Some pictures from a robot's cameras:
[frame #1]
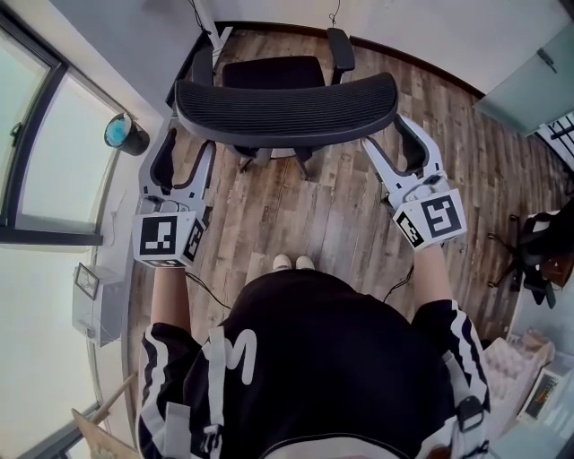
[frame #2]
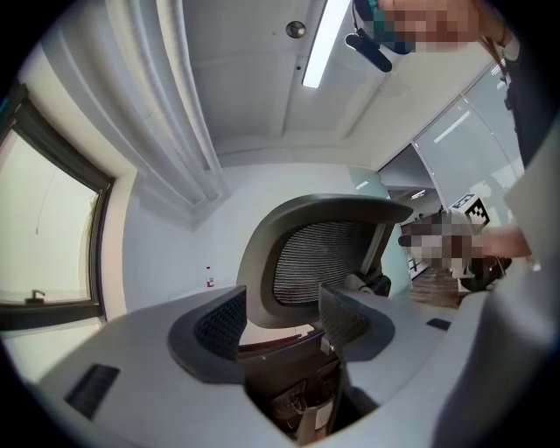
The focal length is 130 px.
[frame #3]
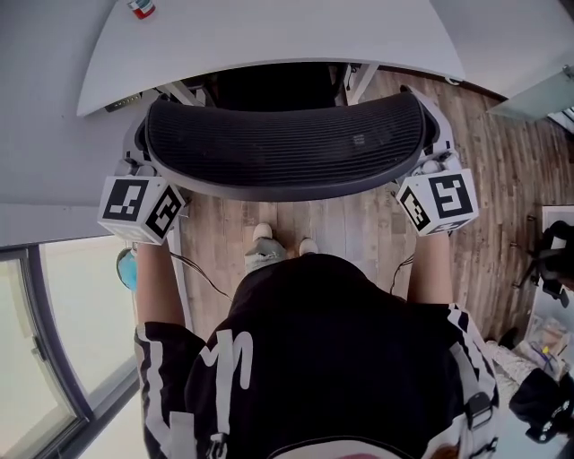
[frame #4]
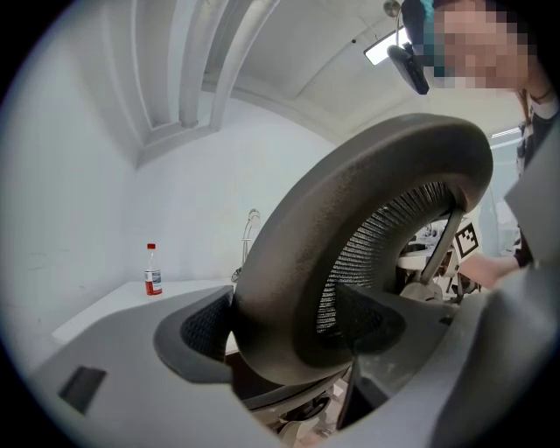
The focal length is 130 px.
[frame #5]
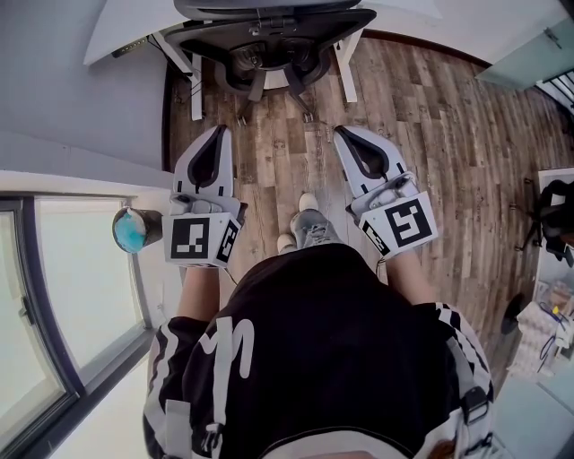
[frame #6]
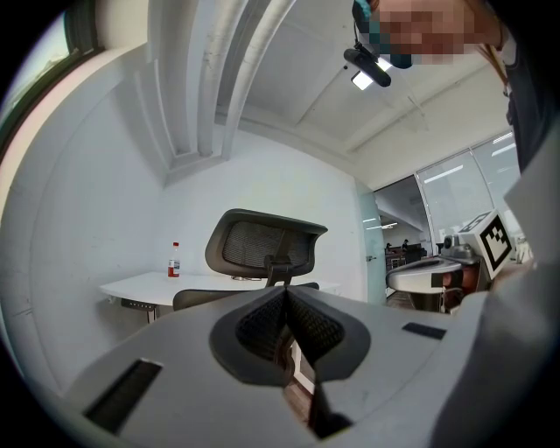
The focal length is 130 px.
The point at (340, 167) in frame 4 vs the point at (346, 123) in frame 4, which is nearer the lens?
the point at (340, 167) in frame 4

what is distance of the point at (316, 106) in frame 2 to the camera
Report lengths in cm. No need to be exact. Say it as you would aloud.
one hundred eighty-six centimetres

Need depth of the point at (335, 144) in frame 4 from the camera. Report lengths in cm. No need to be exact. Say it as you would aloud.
one hundred ninety-two centimetres

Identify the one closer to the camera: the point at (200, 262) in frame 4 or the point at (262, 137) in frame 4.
the point at (200, 262) in frame 4

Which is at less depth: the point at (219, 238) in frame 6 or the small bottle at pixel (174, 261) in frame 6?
the point at (219, 238) in frame 6

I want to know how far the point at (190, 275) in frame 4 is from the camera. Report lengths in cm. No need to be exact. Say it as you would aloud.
sixty-eight centimetres

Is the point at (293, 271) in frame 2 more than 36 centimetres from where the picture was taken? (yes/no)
no

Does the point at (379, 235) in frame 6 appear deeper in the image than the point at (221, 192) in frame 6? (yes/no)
yes

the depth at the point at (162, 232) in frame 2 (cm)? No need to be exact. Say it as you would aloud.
ninety-three centimetres

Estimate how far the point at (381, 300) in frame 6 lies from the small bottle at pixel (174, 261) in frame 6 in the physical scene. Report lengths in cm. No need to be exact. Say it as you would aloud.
two hundred eighty-three centimetres

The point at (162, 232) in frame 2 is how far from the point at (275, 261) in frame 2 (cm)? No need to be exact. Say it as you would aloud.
one hundred thirty-three centimetres

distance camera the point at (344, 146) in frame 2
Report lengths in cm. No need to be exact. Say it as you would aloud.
two hundred fifty-three centimetres

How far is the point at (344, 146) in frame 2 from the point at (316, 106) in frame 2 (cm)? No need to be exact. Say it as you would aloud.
one hundred nine centimetres

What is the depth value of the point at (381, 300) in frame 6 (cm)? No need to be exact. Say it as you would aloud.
one hundred seventy-eight centimetres

